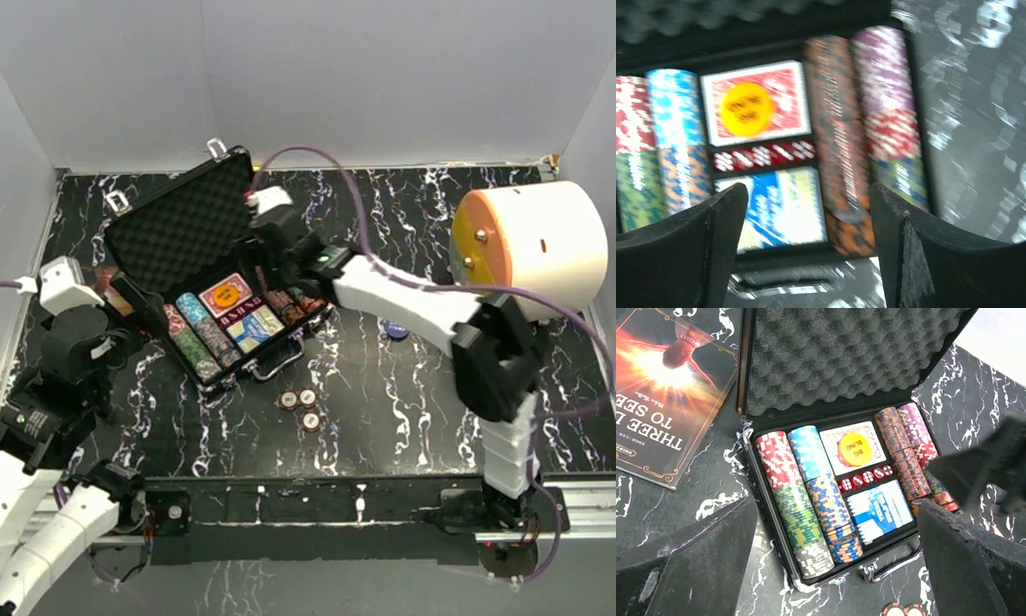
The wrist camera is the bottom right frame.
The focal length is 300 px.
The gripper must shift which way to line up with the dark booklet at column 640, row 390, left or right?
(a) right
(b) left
b

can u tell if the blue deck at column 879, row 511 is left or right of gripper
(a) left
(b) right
b

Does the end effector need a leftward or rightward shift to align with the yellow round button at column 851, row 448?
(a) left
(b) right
b

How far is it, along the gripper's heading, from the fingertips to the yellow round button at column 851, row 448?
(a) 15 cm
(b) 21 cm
b

